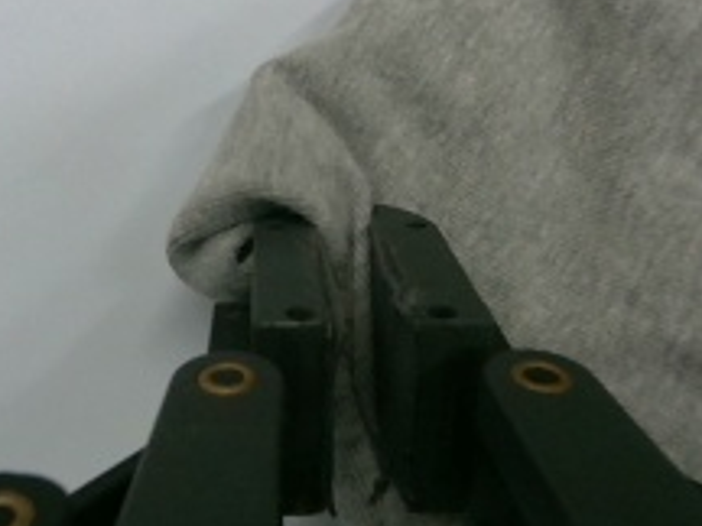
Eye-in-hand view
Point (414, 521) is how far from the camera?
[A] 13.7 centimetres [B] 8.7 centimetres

[B]

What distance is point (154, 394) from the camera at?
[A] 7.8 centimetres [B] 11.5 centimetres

[B]

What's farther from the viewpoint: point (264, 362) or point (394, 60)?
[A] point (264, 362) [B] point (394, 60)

[B]

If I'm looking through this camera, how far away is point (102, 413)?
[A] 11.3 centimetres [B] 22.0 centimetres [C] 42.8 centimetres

[A]

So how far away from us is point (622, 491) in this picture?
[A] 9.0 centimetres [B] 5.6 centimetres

[B]

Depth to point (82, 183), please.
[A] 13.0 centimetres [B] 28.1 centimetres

[A]

